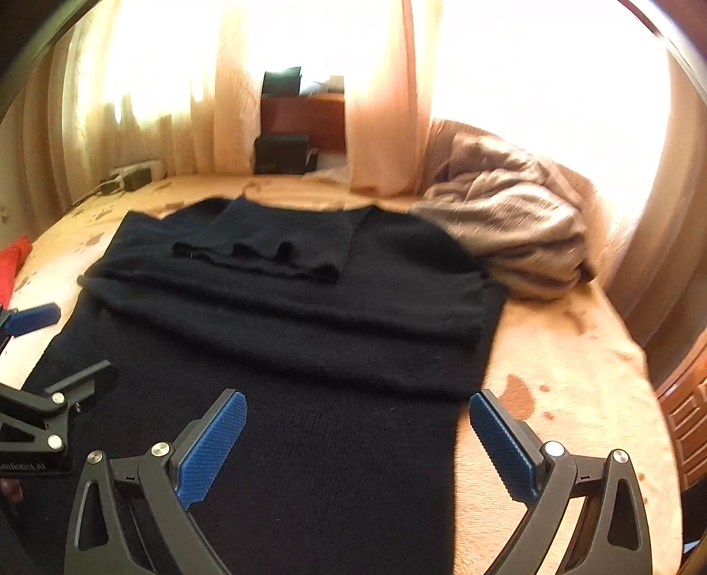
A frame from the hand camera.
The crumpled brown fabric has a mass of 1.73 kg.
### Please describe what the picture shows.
The picture shows a dark, partly folded garment lying on a light, spotted cloth in front of bright curtained windows, with a crumpled brown fabric nearby and gripper jaws in the foreground.

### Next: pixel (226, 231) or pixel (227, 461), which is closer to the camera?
pixel (227, 461)

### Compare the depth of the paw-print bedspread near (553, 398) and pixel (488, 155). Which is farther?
pixel (488, 155)

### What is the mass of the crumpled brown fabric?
Its mass is 1.73 kg.

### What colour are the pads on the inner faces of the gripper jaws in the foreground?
The pads are blue.

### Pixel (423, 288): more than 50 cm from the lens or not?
no

